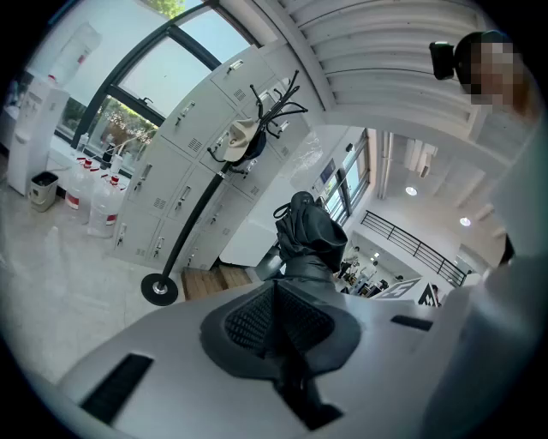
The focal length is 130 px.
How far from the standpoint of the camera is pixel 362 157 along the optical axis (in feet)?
12.155

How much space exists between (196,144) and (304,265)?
90.2 cm

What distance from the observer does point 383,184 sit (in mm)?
4679

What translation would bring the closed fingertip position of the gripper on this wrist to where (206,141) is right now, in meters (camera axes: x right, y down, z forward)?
(-0.433, -0.544, 0.584)

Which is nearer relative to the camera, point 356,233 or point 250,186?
point 250,186

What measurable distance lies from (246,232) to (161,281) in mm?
807

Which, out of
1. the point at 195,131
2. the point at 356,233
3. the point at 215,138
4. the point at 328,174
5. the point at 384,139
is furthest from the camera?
the point at 356,233

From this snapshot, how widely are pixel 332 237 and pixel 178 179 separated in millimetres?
920

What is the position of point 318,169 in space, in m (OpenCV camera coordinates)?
(0.781, -0.867, 2.094)

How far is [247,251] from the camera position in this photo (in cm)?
130.6

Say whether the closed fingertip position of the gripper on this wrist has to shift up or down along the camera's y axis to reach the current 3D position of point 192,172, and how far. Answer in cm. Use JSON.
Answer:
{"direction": "up", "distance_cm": 35.5}

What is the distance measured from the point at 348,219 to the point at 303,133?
5.167 meters

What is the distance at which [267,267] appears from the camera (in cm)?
171.3

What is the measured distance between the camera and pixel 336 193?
3488mm

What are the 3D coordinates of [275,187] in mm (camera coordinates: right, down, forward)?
(12, -293, 1165)

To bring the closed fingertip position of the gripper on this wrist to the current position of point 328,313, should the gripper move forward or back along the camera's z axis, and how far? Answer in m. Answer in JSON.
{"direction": "back", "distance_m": 0.050}

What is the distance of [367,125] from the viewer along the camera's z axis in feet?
4.067

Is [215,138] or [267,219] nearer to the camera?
[215,138]

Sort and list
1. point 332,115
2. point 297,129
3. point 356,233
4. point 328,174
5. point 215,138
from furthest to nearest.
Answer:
point 356,233
point 328,174
point 332,115
point 297,129
point 215,138

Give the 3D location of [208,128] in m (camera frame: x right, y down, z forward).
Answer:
(-0.406, -0.567, 0.656)

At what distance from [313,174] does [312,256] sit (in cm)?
219.5

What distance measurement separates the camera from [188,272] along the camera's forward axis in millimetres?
975

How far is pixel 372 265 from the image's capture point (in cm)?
502.8

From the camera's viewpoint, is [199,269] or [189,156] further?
[199,269]

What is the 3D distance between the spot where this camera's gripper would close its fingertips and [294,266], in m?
0.020

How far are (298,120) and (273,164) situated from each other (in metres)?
0.472

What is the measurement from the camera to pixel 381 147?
11.077 feet
